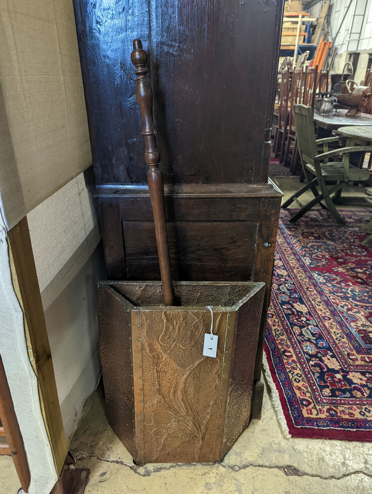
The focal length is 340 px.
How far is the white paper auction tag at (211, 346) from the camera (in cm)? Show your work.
Opposite edges: (212, 334), (210, 356)
True size ≈ 7.1 cm
Size in pixels = √((212 − 210)² + (356 − 334)²) = 22 px
Distance from the camera = focal length × true size / size in pixels = 340 × 7.1 / 22 = 109.7 cm
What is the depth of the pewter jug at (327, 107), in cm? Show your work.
Opposite edges: (317, 99), (336, 99)
True size ≈ 24.8 cm
Size in pixels = 336 − 317 = 19 px
Distance from the camera = focal length × true size / size in pixels = 340 × 24.8 / 19 = 443.8 cm
